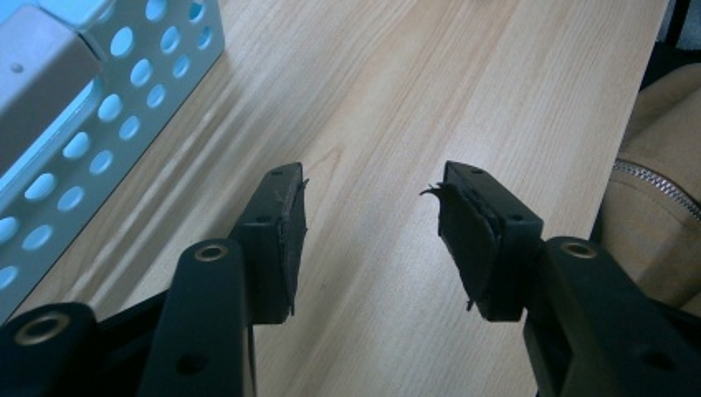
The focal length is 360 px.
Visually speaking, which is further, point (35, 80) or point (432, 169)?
point (432, 169)

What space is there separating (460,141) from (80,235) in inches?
6.51

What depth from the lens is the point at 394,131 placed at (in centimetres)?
16.8

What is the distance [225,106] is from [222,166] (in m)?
0.027

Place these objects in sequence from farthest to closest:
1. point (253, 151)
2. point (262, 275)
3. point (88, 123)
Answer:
point (253, 151) > point (88, 123) > point (262, 275)

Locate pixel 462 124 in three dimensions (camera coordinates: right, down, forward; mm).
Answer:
(54, -36, 175)

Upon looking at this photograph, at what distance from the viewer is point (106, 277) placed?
133 mm

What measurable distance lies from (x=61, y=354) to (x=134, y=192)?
10.5cm

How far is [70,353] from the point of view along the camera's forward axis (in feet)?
0.170

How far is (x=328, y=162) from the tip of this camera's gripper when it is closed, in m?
0.054

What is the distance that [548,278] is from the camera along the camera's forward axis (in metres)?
0.070

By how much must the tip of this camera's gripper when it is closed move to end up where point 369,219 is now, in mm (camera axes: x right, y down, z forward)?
(3, 13, 48)

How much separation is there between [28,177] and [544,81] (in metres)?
0.219

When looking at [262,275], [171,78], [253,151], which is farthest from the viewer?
[253,151]

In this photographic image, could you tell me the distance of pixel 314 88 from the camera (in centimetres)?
16.6

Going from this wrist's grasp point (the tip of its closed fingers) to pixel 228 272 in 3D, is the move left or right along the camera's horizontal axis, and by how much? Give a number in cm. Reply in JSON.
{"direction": "left", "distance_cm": 2.8}

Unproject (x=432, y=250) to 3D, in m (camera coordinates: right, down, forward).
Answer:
(0.036, 0.023, 0.157)

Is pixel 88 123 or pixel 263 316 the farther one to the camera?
pixel 88 123

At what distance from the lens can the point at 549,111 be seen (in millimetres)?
186

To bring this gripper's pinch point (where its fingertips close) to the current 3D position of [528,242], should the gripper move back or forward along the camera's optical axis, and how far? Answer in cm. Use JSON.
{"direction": "back", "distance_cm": 3.2}

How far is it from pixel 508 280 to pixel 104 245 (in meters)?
0.141

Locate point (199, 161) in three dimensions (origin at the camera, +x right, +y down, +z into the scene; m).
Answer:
(-0.063, -0.016, 0.149)

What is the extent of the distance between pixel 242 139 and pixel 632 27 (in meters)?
0.233

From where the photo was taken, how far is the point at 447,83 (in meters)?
0.179

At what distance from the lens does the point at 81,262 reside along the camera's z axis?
0.437ft

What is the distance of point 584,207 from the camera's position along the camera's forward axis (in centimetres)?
17.6
